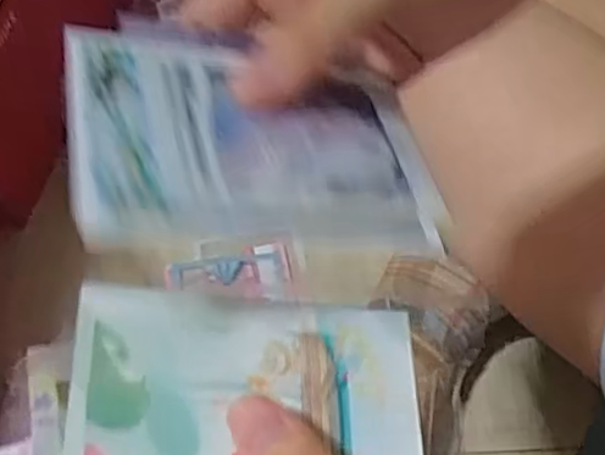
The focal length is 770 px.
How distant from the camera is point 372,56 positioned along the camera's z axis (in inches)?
10.74

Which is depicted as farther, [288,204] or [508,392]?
[508,392]

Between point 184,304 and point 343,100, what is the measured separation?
8.4cm

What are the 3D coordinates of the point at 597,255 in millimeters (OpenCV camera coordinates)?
(173, 17, 451)

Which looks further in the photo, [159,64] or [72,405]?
[159,64]

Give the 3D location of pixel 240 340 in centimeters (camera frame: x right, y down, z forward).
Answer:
(-1.8, 3.4, 23.0)

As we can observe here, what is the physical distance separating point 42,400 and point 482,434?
0.403 metres

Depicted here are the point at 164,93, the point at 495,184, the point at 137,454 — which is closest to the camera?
the point at 137,454

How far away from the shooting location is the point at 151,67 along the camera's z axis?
9.23 inches

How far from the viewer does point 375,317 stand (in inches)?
9.59

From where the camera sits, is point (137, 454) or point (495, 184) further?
point (495, 184)

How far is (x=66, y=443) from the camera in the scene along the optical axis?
20.1cm

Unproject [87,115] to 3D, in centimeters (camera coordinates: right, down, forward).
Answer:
(-6.0, -3.1, 21.8)

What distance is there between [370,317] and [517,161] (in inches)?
10.13

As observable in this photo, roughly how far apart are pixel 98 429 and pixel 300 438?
0.054 m

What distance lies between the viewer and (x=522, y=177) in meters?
0.466

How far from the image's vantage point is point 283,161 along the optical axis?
8.96 inches

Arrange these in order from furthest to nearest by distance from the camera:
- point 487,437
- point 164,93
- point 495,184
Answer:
point 487,437 > point 495,184 > point 164,93

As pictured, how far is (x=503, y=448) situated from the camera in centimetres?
53.7

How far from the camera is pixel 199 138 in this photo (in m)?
0.225

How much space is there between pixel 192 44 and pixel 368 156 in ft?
0.215

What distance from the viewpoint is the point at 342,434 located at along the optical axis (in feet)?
0.730
